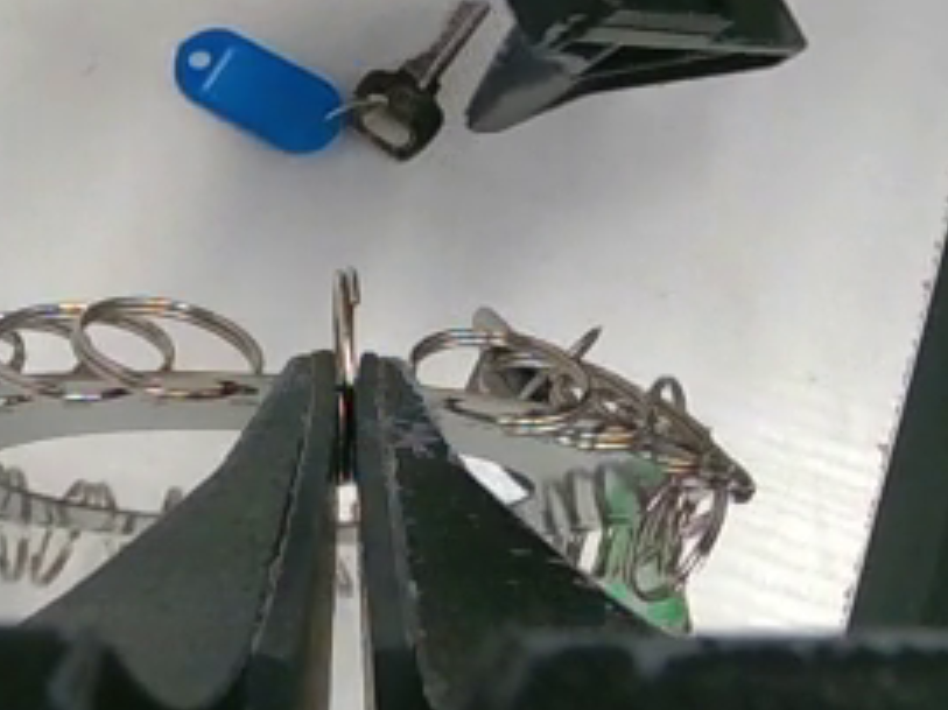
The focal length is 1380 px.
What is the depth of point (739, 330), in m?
0.345
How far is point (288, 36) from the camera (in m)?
0.367
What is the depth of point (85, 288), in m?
0.342
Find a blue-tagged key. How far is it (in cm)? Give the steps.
Location: (239, 82)
Edge pixels: (179, 49), (336, 133)
Apparent size = √((336 - 179)² + (133 - 49)²) = 178 px
Real size ≈ 4.8 cm
Depth = focal length · real size / apparent size = 1380 · 4.8 / 178 = 37.2 cm
